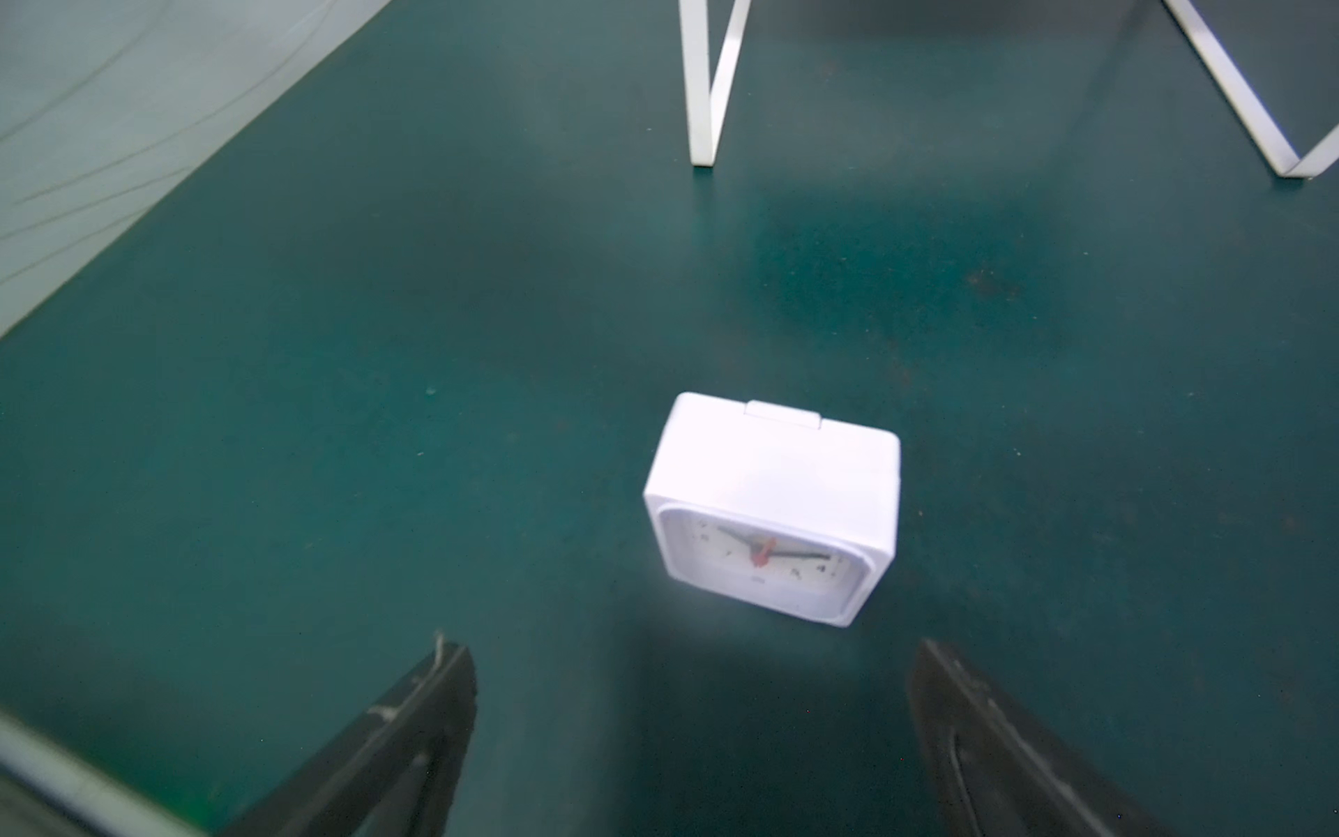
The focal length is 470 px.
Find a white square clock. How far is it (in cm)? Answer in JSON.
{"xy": [772, 506], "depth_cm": 11.3}
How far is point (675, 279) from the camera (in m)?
0.236
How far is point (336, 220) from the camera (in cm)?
28.6
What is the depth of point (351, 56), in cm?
39.8
